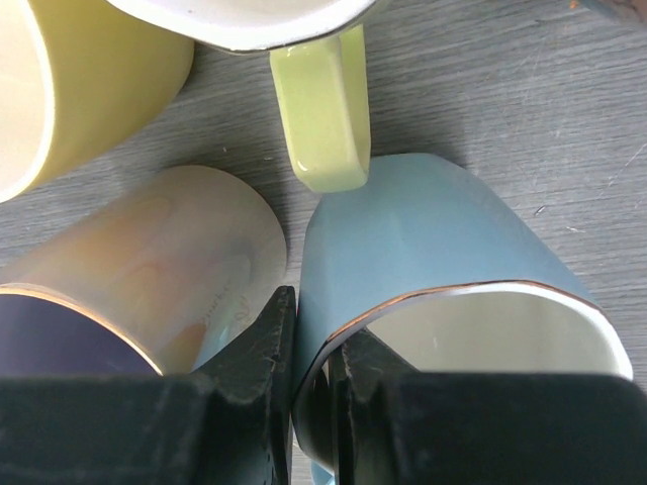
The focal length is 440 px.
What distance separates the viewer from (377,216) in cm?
12.5

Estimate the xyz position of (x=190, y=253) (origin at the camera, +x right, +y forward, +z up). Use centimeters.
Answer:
(-4.5, 14.7, -0.4)

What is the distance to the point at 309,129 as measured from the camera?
98mm

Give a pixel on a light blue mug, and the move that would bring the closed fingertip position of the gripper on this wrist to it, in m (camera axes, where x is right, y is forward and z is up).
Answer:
(435,244), offset (0.030, -0.043, 0.019)

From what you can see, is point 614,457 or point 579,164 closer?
point 614,457

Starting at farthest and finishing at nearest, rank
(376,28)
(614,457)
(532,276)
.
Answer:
(376,28)
(532,276)
(614,457)

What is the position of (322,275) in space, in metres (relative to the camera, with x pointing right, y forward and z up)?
(0.000, 0.116, -0.009)

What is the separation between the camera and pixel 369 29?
17.6cm

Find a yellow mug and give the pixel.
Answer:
(40, 91)

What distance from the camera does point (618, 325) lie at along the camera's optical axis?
0.214m

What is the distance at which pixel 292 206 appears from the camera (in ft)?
0.711

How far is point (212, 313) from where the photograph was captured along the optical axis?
14.0cm

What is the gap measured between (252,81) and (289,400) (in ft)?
0.468

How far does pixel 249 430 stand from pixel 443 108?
0.165 metres

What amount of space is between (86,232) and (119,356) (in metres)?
0.073

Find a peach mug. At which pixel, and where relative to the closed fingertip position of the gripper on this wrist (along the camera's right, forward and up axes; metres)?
(152, 254), offset (-0.051, -0.012, 0.016)

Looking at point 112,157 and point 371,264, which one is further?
point 112,157

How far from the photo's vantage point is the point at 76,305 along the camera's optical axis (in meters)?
0.111

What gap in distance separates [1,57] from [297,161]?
0.121 metres

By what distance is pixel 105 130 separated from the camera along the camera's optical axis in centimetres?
13.1

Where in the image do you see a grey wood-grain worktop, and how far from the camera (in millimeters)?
(607, 152), 180 millimeters
